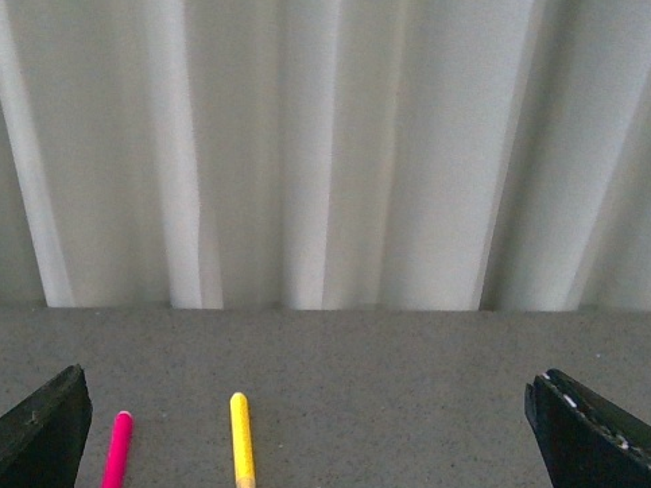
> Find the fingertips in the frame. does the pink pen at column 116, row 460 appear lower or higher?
In the frame, the pink pen at column 116, row 460 appears lower than the fingertips.
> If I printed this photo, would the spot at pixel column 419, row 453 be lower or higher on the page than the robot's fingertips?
The spot at pixel column 419, row 453 is lower in the photo.
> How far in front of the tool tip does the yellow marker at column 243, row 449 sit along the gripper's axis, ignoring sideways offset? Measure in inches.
9.0 in along the approach axis.
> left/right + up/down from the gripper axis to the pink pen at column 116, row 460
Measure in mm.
You'd move 122 mm to the left and 285 mm down.
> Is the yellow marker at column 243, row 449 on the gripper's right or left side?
left
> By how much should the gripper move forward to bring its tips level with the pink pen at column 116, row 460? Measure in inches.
That'd be 8.6 in.
